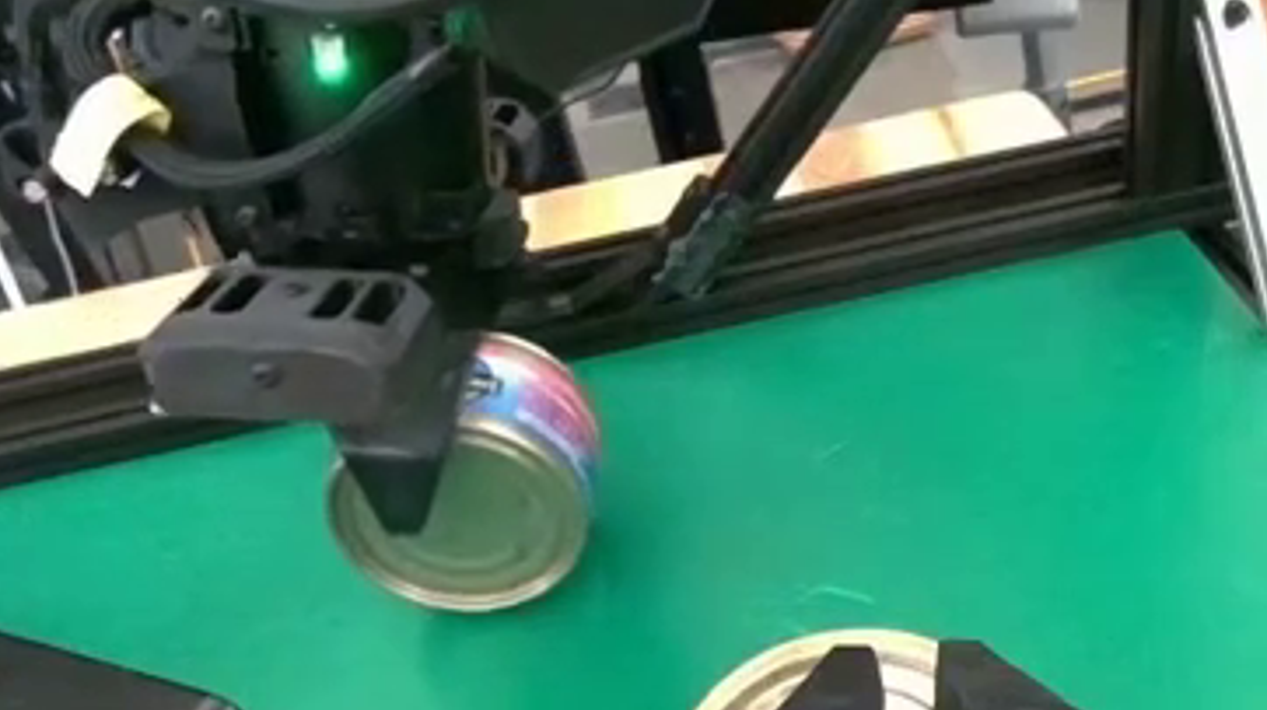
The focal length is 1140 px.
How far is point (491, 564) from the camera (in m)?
0.352
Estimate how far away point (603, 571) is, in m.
0.378
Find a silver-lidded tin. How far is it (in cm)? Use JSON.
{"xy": [491, 554], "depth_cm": 35.0}
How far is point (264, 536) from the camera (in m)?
0.422
